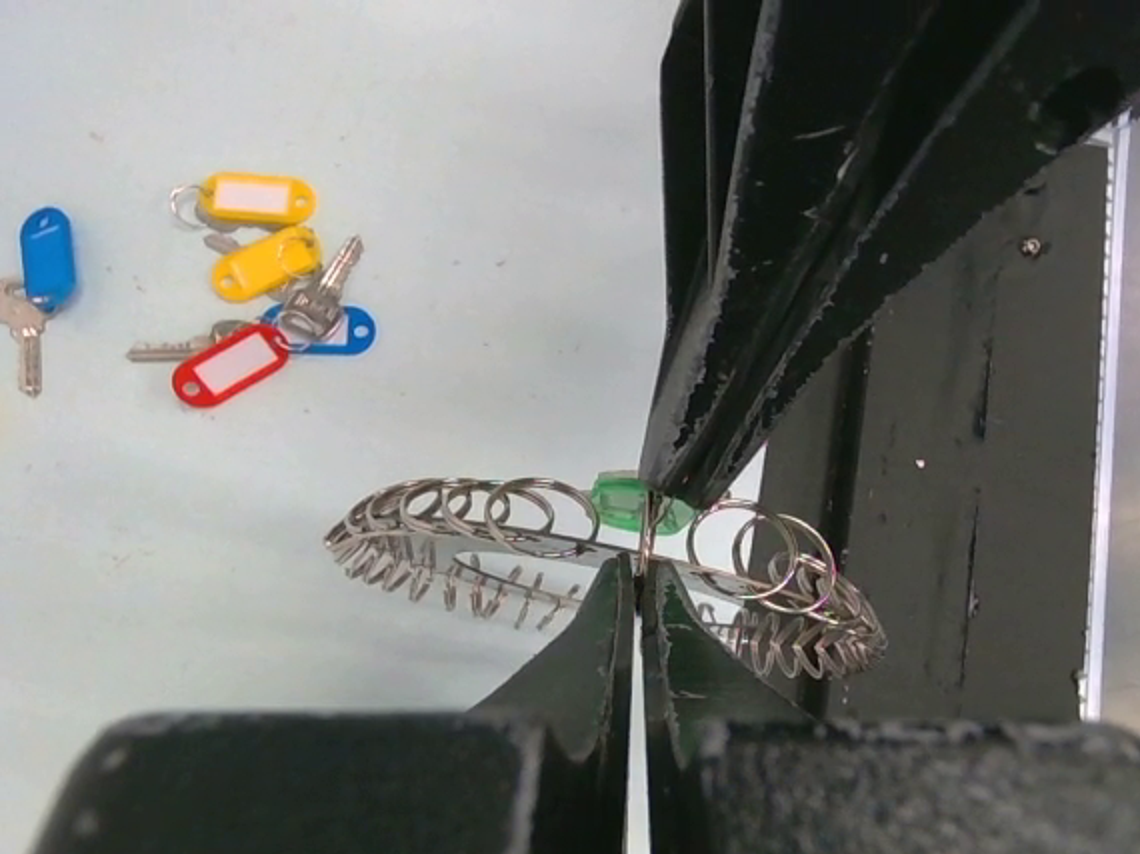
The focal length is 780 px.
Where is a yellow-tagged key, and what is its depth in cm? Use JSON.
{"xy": [287, 255], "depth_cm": 33.8}
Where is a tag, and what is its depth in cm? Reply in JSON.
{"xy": [251, 355], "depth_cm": 32.7}
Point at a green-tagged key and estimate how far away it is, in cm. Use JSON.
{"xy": [621, 491], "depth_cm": 15.5}
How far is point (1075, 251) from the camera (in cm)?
39.9
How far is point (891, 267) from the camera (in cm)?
9.9
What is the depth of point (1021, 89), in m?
0.081
